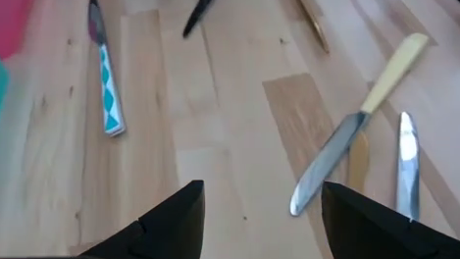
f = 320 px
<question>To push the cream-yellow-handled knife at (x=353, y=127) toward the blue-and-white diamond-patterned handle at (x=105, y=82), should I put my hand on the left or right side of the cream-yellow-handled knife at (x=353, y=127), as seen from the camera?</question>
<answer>right</answer>
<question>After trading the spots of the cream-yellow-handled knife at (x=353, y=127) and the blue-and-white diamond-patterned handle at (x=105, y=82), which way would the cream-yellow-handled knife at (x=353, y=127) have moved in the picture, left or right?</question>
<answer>left</answer>
